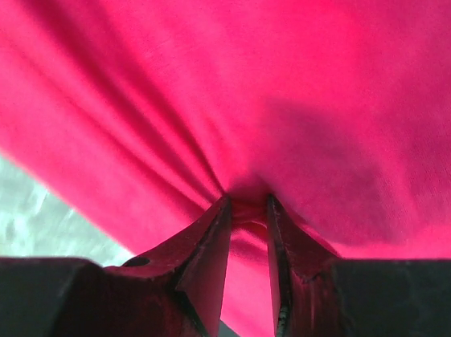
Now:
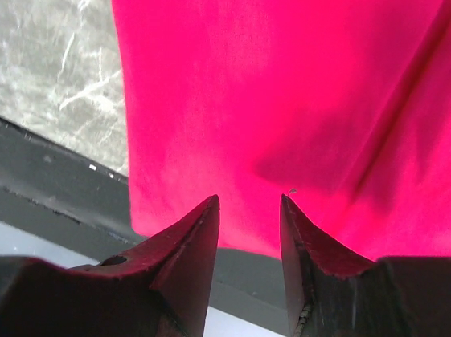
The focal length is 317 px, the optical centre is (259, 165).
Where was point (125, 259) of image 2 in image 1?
on the gripper
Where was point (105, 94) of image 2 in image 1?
out of view
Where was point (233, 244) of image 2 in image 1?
hidden
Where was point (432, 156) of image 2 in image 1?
hidden
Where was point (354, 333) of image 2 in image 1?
on the gripper
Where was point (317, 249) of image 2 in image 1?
on the gripper
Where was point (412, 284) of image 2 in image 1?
on the gripper
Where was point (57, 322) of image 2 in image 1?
on the gripper
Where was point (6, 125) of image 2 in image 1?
out of view
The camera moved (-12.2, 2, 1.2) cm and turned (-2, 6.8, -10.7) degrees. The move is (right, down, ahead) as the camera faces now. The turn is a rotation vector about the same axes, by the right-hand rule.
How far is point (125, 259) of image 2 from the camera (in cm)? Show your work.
Match in image 1: it moves with the camera, so can't triangulate
Depth ≈ 7.7 cm
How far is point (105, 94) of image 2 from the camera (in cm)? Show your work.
Match in image 1: out of view, so can't triangulate
Depth ≈ 16.0 cm
